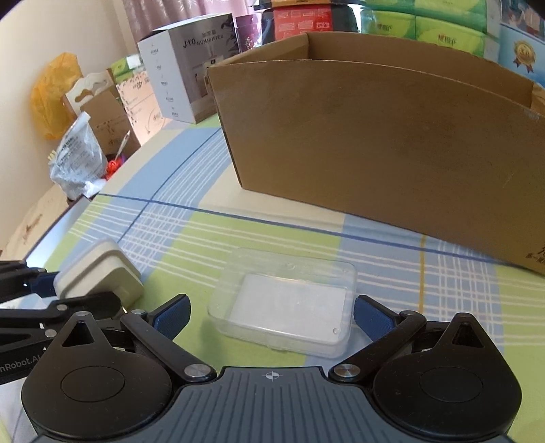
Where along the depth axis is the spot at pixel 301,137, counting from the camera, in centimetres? Depth: 17.3 centimetres.
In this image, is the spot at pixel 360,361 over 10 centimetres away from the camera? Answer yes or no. No
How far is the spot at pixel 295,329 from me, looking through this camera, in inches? It's 6.1 inches away.
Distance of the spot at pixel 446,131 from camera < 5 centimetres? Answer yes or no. No
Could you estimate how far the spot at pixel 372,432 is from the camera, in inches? 1.4 inches.
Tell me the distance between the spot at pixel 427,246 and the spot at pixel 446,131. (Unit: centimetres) About 9.8 centimetres.
